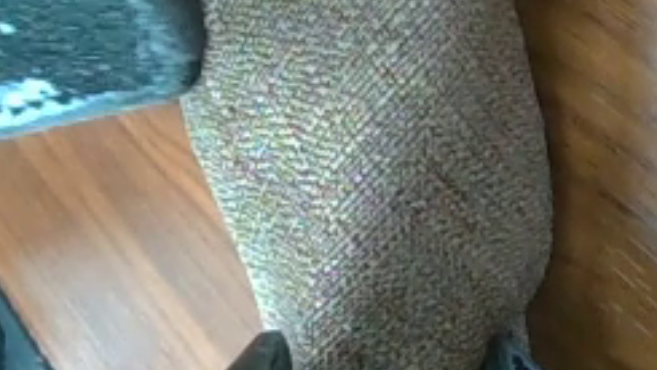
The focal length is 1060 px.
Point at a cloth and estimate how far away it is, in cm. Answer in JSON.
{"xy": [363, 111], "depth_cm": 11.5}
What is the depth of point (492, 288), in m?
0.123
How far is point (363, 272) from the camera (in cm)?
11.9
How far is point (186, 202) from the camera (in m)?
0.220
